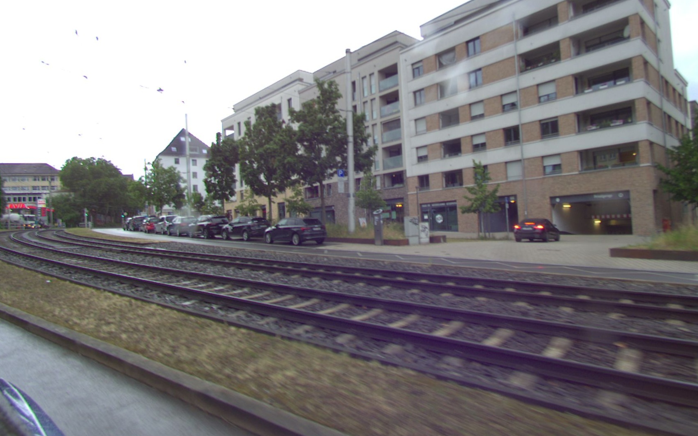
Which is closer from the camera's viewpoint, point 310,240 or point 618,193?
point 310,240

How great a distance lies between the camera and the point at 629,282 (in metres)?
8.27

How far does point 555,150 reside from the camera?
105 ft

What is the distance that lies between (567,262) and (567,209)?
25.1 metres

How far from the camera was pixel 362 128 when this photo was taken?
24.8m

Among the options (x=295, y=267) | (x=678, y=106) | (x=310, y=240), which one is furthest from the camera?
(x=678, y=106)

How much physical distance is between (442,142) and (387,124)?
28.9 feet

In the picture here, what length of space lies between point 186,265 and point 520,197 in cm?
2945

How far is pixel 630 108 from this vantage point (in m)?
30.0

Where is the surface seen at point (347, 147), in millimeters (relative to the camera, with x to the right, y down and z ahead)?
(-98, -3947, 23513)

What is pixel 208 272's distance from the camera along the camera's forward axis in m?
10.9

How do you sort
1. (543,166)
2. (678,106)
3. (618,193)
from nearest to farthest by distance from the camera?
(618,193), (543,166), (678,106)

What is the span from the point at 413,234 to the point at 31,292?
16.1 metres

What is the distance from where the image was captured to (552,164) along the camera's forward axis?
106ft

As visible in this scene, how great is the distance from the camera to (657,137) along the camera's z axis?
2960 cm

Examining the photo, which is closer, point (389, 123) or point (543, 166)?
point (543, 166)

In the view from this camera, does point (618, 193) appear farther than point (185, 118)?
No

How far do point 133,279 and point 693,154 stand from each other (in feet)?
109

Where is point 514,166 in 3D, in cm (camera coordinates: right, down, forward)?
(1410, -428, 3470)

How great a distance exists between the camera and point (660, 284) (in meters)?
7.91

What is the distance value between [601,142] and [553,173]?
13.2 ft

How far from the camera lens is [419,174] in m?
41.9

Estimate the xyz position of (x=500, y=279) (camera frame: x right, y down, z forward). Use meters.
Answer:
(3.50, 1.37, 9.48)
